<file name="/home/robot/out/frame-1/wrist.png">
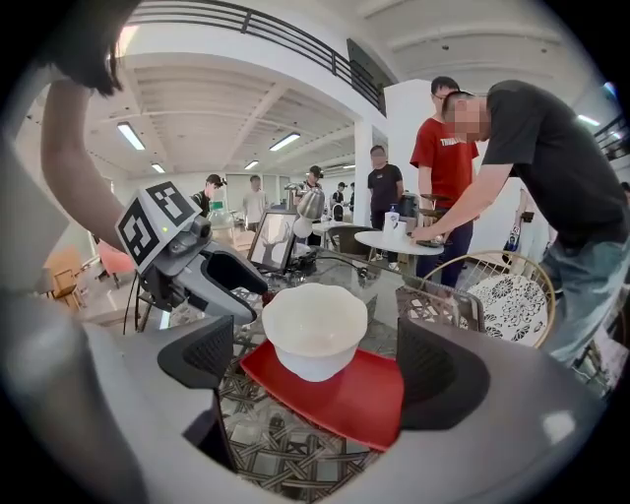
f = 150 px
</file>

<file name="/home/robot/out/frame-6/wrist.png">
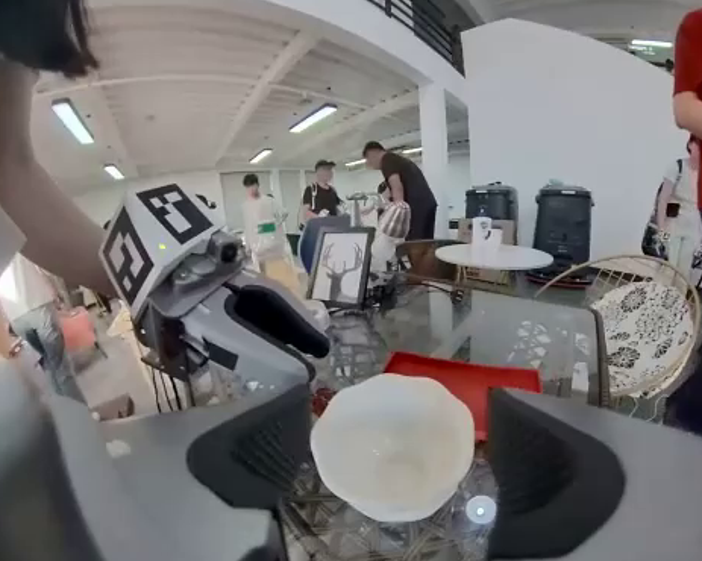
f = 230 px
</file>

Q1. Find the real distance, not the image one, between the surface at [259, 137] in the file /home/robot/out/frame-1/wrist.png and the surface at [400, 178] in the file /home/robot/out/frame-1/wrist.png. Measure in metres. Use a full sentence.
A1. The vector from the surface at [259, 137] in the file /home/robot/out/frame-1/wrist.png to the surface at [400, 178] in the file /home/robot/out/frame-1/wrist.png has a length of 3.35 m.

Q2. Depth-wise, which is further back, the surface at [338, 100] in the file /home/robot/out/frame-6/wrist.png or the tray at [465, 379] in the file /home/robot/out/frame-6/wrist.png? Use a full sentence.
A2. Of the surface at [338, 100] in the file /home/robot/out/frame-6/wrist.png and the tray at [465, 379] in the file /home/robot/out/frame-6/wrist.png, the more distant from the viewpoint is the surface at [338, 100] in the file /home/robot/out/frame-6/wrist.png.

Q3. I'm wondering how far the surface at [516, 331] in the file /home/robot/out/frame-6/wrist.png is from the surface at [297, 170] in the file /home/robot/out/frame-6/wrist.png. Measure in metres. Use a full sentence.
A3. The real-world distance between the surface at [297, 170] in the file /home/robot/out/frame-6/wrist.png and the surface at [516, 331] in the file /home/robot/out/frame-6/wrist.png is approximately 6.21 m.

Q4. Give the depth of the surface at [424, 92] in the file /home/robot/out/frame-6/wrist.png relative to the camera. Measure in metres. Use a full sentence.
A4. The camera sees the surface at [424, 92] in the file /home/robot/out/frame-6/wrist.png at a depth of 2.17 m.

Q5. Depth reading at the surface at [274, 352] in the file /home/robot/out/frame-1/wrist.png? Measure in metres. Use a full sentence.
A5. By my estimate, the surface at [274, 352] in the file /home/robot/out/frame-1/wrist.png is 0.17 m from the camera.

